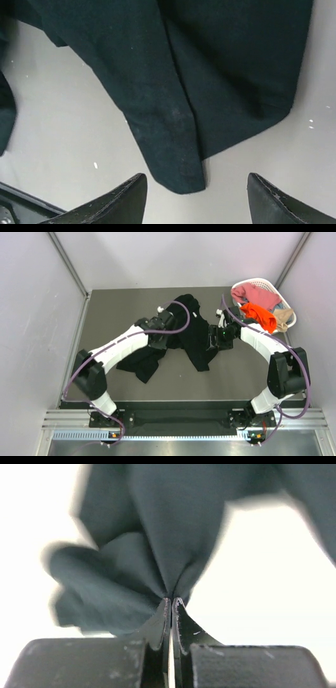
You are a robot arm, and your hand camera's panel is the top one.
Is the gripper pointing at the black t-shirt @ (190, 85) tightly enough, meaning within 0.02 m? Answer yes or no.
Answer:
yes
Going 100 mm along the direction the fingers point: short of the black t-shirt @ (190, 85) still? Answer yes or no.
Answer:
no
